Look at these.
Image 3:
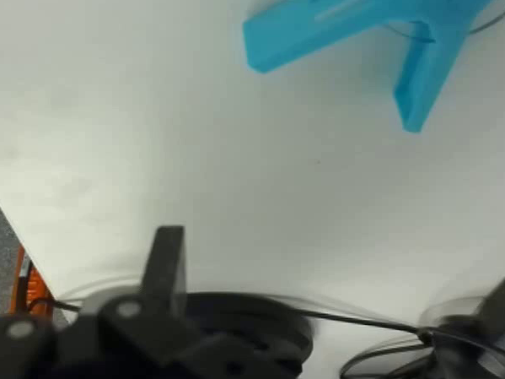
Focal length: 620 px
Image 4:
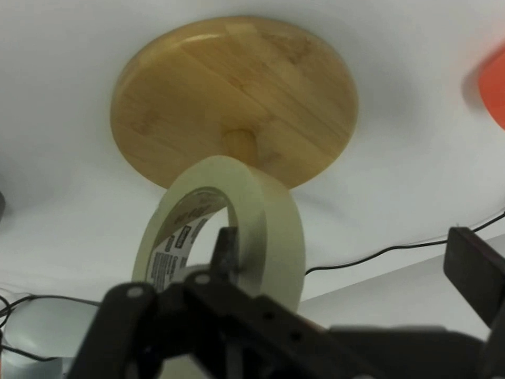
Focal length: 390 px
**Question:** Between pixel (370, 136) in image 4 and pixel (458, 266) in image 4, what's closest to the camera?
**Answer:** pixel (458, 266) in image 4

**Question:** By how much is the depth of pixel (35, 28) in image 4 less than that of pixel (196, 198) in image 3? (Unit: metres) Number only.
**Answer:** 0.113

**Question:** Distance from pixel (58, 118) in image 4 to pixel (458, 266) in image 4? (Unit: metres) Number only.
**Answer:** 0.241

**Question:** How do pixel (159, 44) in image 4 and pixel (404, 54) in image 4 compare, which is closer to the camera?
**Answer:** pixel (159, 44) in image 4

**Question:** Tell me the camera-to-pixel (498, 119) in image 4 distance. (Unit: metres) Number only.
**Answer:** 0.240

